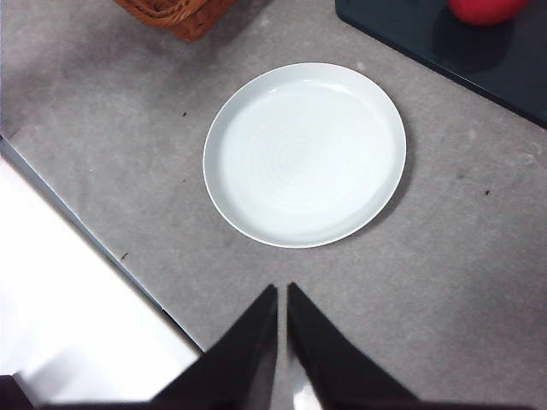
Need depth of pixel (360, 237) from the camera. Answer: That's 33.1 cm.
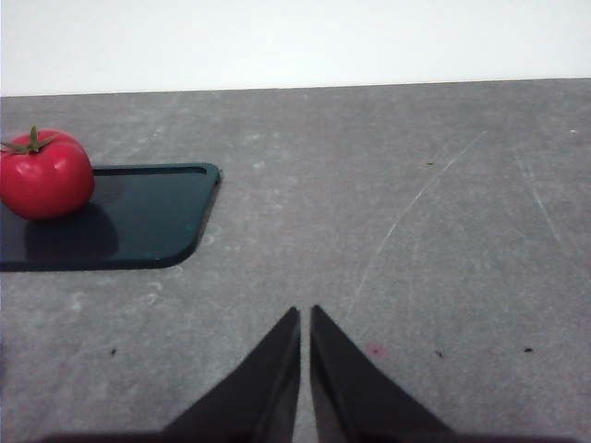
Need depth of pixel (16, 157) from the camera. Answer: That's 33.4 cm.
